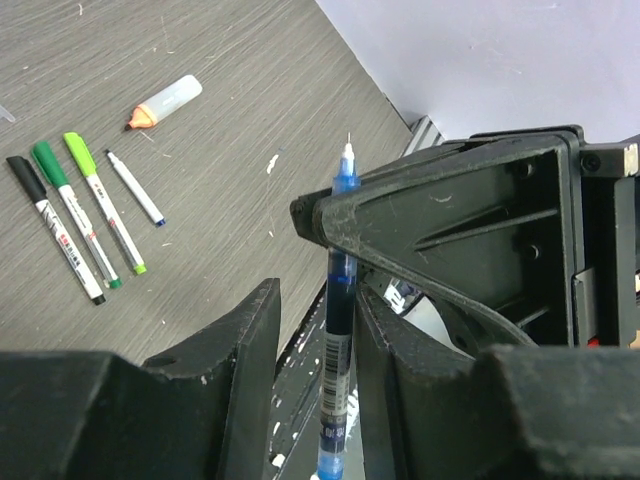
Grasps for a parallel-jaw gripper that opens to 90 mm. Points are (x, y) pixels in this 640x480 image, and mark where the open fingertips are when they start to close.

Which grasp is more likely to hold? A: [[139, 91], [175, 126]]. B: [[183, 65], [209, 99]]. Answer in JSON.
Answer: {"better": "A", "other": "slips"}

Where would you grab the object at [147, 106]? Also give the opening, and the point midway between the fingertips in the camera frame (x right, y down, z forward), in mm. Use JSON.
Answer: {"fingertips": [[145, 88], [177, 123]], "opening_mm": 45, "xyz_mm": [-169, -144, 415]}

